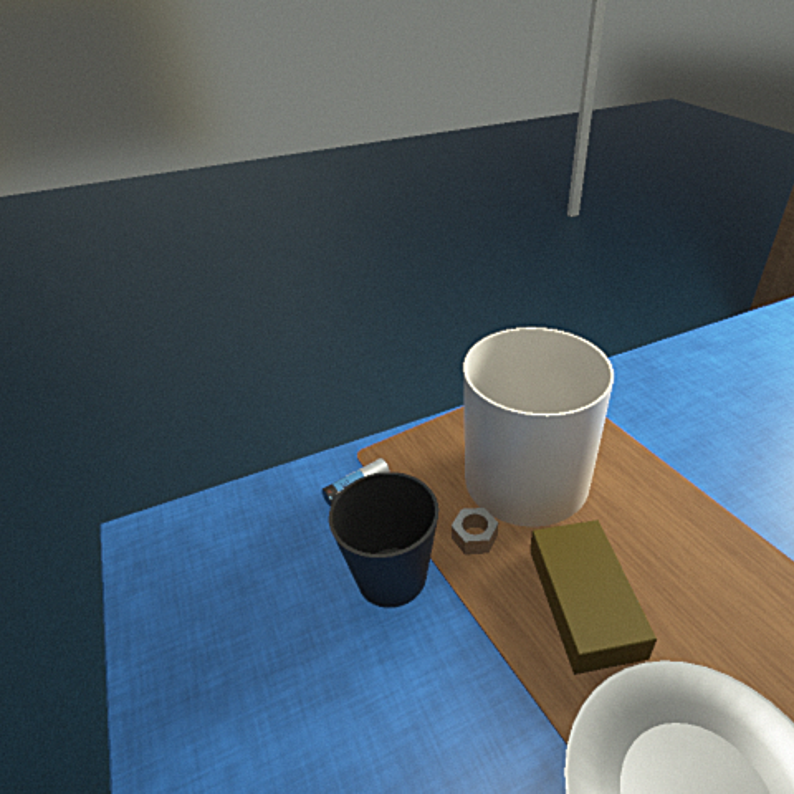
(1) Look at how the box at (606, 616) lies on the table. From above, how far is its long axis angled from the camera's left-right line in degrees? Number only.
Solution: 83
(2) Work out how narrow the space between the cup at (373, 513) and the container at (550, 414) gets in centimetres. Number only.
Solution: 7.0
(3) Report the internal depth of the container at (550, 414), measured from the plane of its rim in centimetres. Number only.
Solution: 14.1
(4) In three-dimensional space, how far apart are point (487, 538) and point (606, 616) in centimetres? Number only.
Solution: 12.5
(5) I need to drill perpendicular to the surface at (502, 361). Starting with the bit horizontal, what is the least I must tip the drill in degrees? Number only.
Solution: 0
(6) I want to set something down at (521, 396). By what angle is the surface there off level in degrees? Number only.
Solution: 89
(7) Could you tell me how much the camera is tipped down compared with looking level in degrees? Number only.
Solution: 39
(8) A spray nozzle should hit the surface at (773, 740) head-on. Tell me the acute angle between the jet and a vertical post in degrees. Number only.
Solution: 23
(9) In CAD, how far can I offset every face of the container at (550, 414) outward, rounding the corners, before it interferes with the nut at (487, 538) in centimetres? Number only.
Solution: 1.0
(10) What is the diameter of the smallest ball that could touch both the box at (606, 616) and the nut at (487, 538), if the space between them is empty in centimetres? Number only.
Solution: 3.4
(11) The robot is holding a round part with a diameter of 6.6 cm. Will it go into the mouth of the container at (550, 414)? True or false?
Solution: true
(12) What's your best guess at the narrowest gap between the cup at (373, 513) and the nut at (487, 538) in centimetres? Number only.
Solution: 3.4
